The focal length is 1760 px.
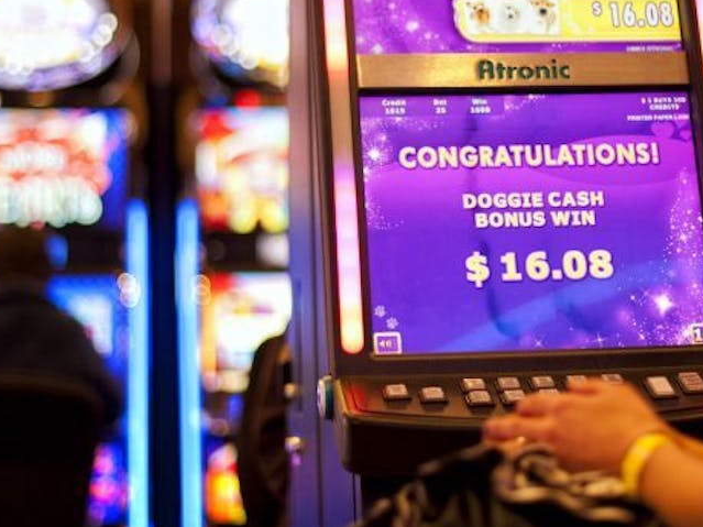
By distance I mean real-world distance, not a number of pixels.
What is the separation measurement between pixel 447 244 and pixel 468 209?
0.19ft

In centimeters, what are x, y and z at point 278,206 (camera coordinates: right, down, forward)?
(-25, -20, 615)

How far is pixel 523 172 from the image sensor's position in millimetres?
2408

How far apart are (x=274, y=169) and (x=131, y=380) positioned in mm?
890

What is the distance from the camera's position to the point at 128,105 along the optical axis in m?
6.41

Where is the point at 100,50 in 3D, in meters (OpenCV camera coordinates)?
(-0.89, -0.76, 6.27)

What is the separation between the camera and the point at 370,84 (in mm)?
2383

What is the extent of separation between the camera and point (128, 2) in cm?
642

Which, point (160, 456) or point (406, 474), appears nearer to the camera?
point (406, 474)

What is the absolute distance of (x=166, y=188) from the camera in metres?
6.49

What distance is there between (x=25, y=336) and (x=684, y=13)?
3.42 meters

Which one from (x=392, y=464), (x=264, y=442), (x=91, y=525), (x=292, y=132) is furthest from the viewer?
(x=91, y=525)

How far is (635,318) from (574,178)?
21cm

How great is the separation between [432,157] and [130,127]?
3.98 m

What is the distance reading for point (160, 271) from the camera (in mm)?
6420

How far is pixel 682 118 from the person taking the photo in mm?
2469

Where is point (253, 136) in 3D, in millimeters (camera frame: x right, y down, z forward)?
(-344, -445, 6185)

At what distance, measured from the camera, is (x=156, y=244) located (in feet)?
21.2

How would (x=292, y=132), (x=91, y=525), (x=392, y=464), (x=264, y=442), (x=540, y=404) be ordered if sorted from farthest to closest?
(x=91, y=525)
(x=264, y=442)
(x=292, y=132)
(x=392, y=464)
(x=540, y=404)

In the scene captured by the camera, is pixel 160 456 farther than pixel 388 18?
Yes

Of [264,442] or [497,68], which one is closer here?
[497,68]

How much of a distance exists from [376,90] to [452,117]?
0.11 m

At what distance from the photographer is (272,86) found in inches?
246
